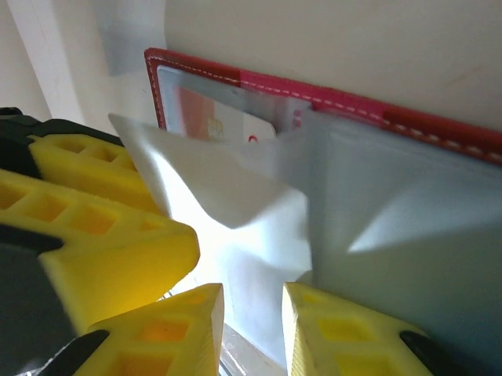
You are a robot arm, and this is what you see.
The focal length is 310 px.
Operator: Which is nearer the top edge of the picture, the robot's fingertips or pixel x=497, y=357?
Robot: The robot's fingertips are nearer the top of the picture than pixel x=497, y=357.
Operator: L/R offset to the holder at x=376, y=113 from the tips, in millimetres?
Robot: Maybe 23 mm right.
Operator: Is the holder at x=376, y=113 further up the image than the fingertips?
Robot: Yes.
